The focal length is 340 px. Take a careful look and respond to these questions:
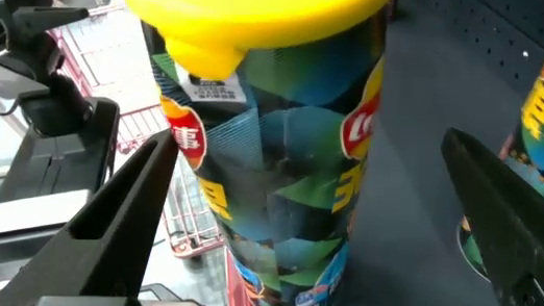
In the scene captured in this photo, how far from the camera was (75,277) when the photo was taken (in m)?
0.07

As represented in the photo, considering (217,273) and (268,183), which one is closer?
(268,183)

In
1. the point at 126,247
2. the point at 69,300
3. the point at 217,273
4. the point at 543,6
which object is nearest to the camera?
the point at 69,300

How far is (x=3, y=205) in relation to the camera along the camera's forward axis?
1.594 feet

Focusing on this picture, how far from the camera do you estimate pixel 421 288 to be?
221 millimetres

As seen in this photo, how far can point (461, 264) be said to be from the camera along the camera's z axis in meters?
0.23

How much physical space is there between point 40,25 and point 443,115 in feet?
1.53

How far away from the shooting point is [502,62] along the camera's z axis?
357 millimetres

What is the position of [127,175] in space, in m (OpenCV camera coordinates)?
(-0.043, 0.007, 0.103)

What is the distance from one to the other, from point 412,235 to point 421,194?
0.134 feet

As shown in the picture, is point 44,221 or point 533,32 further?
point 44,221

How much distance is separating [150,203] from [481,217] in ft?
0.33

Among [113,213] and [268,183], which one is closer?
[113,213]

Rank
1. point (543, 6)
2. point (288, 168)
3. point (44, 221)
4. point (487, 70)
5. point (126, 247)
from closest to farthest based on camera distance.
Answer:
point (126, 247) → point (288, 168) → point (543, 6) → point (487, 70) → point (44, 221)

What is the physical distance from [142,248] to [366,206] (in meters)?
0.20

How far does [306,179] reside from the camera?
0.12m

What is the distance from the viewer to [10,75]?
47.4 cm

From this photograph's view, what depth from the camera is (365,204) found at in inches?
10.58

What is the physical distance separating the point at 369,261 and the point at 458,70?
0.844 ft

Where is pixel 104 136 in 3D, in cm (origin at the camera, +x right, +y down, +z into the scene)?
(-28.0, -2.7, 57.9)

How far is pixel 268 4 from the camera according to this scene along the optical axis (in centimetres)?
7.2

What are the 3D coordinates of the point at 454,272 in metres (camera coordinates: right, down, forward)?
(0.124, 0.081, 0.226)

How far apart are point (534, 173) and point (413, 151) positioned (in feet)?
0.46
